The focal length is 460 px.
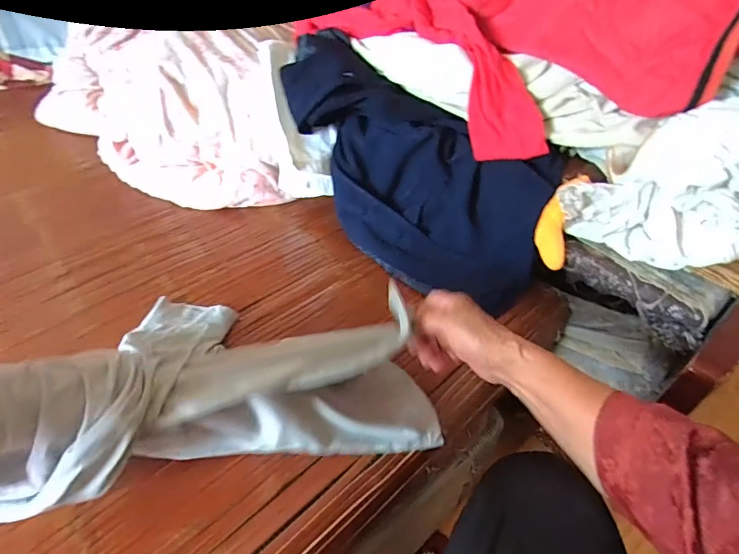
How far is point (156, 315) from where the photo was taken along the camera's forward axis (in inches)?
24.49

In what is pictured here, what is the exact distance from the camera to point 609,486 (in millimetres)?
356

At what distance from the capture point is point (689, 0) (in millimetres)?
571

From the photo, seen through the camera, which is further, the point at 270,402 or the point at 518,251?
the point at 518,251

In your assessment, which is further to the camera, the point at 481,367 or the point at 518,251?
the point at 518,251

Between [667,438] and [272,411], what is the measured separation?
0.322 m

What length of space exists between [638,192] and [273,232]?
541 mm

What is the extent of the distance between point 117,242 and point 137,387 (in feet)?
1.556

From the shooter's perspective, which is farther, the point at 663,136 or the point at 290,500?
the point at 663,136

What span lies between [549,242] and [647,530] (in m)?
0.370

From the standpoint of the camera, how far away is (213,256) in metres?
0.728

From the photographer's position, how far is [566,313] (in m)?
0.680

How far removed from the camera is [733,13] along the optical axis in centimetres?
54.6

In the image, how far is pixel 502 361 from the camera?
426mm

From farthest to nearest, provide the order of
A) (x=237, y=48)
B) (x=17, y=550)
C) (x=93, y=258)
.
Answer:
(x=237, y=48)
(x=93, y=258)
(x=17, y=550)

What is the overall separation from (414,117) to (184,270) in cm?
42.8

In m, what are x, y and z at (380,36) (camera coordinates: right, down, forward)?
(0.019, -0.397, 0.765)

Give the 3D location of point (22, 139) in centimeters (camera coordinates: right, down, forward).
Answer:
(-73.5, -29.2, 99.3)

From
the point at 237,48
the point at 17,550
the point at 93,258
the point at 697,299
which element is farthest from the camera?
the point at 237,48

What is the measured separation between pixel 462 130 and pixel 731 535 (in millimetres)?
599

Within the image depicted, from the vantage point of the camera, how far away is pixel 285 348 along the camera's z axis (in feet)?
1.399

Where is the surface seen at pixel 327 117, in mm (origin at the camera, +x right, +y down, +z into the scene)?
(-66, -252, 734)

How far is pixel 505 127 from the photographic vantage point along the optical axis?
0.676 m
